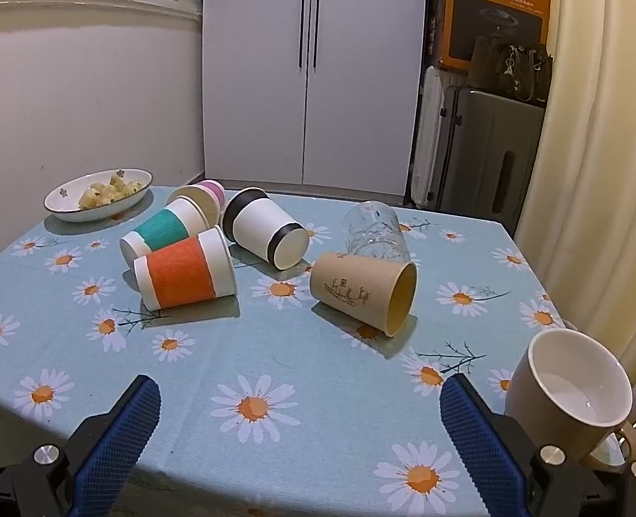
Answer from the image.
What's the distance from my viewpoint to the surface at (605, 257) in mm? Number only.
824
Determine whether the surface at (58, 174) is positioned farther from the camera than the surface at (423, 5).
nope
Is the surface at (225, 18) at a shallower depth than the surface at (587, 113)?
nope
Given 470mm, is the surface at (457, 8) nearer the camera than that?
nope
